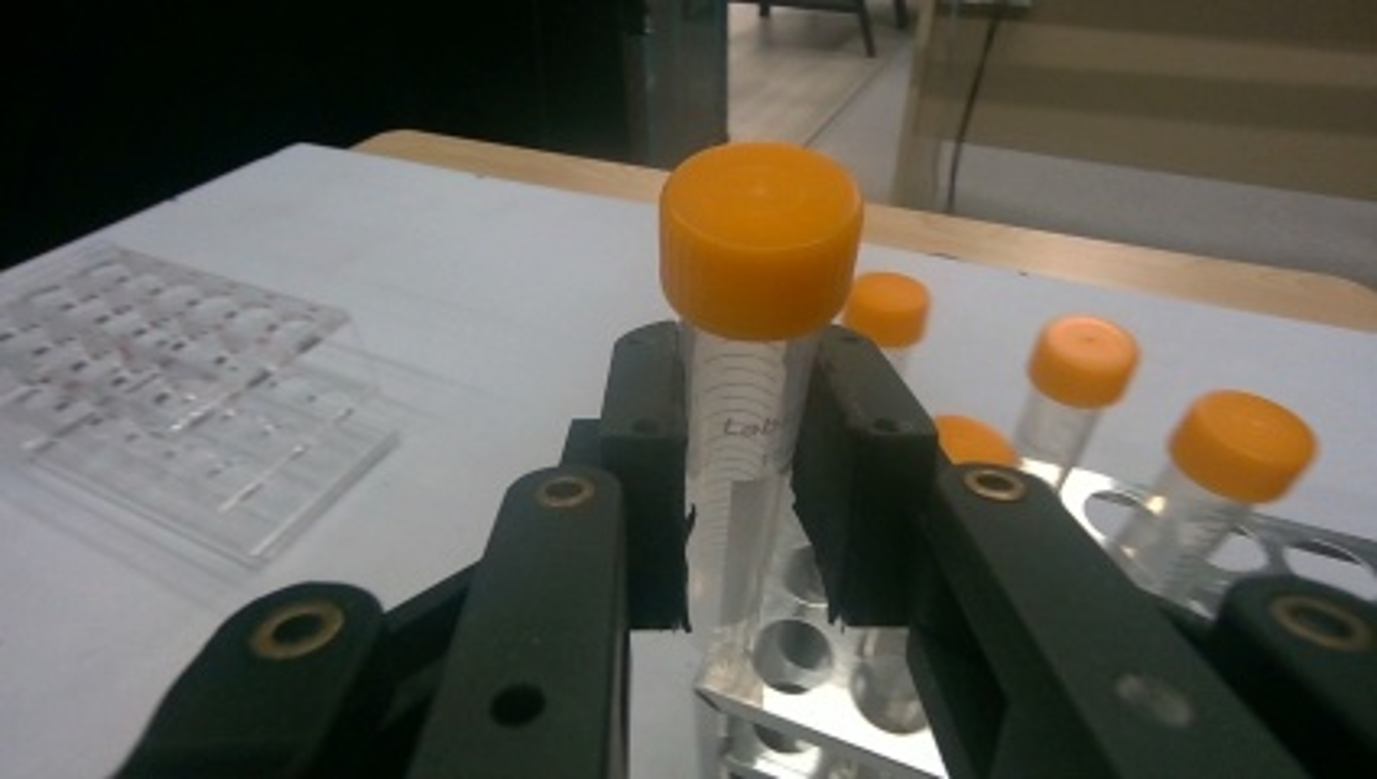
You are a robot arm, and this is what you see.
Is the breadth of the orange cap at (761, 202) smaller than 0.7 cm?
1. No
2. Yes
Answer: 1. No
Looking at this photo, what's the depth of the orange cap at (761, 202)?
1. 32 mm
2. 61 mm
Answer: 2. 61 mm
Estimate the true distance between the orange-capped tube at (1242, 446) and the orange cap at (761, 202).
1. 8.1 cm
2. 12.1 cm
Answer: 2. 12.1 cm
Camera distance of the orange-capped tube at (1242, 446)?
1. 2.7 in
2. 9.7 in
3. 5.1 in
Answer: 3. 5.1 in
